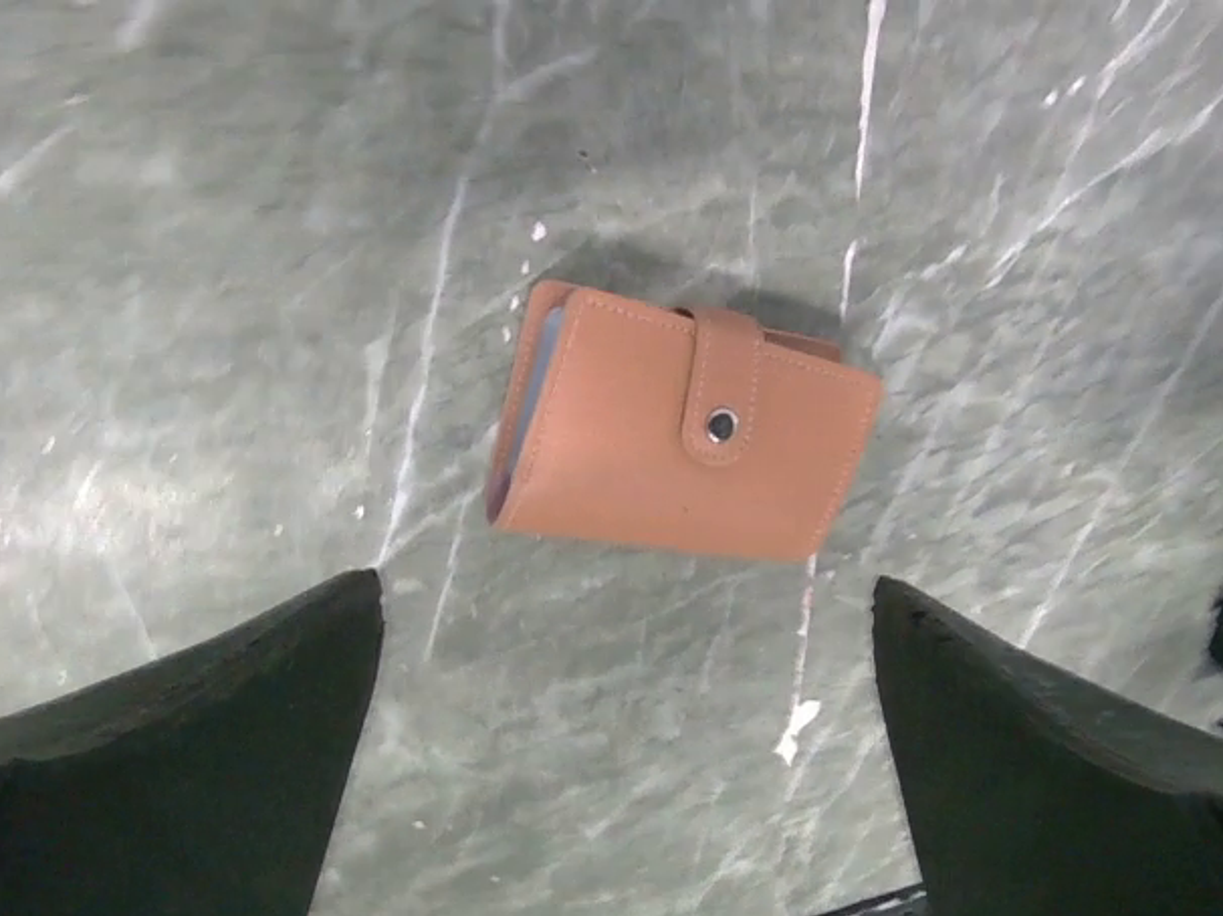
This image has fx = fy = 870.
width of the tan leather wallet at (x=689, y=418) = 0.07 meters
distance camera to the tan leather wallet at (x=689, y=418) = 0.25 meters
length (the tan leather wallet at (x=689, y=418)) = 0.11 meters
